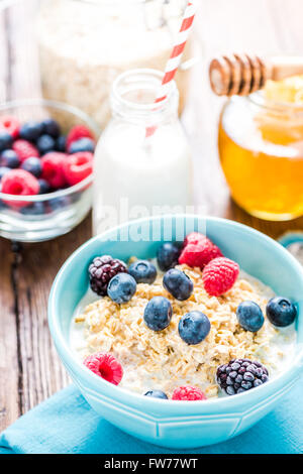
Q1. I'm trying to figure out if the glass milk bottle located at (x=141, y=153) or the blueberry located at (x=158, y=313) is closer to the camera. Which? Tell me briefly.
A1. Looks like the blueberry.

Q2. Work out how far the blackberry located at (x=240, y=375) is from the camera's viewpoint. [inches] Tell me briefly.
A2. Estimated at 18.1 inches.

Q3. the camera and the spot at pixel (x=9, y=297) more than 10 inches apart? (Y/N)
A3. Y

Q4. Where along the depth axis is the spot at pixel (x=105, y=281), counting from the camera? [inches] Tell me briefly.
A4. 20.0 inches, roughly.

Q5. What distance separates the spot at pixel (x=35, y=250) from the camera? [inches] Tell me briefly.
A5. Close to 23.9 inches.

